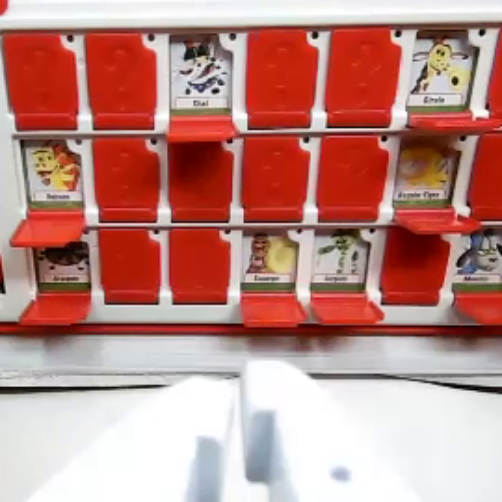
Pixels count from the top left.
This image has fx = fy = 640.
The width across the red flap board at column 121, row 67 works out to 1.0 in.
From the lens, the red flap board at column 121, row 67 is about 9.9 in away.
